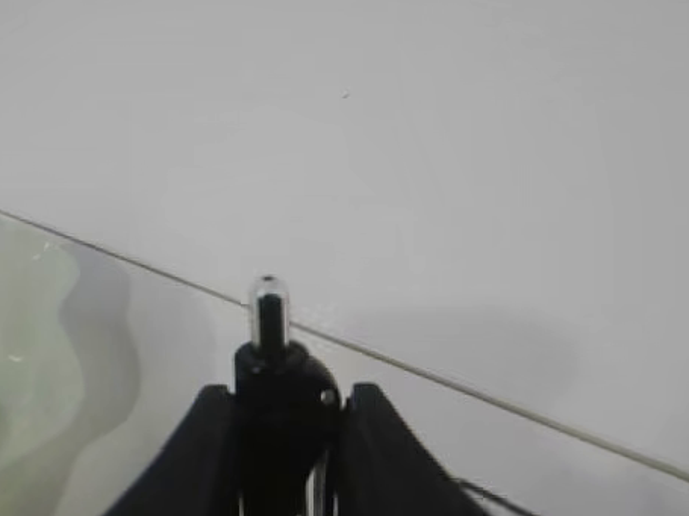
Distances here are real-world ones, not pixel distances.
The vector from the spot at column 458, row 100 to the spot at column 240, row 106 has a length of 13.5 cm.
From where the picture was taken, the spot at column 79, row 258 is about 39.7 cm away.
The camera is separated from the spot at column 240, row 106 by 46.7 cm.
